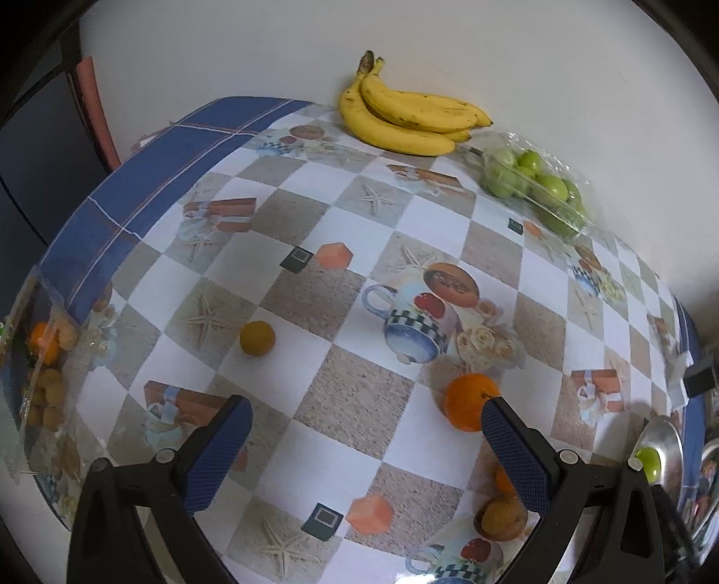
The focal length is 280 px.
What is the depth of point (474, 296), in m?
0.227
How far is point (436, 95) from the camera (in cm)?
29.1
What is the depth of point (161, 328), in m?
0.187
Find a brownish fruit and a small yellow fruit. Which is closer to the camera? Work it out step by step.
Brownish fruit: pixel (499, 516), depth ≈ 13.3 cm
Small yellow fruit: pixel (255, 338), depth ≈ 17.4 cm
Compare the depths: 13.3 < 17.4
Closer: brownish fruit
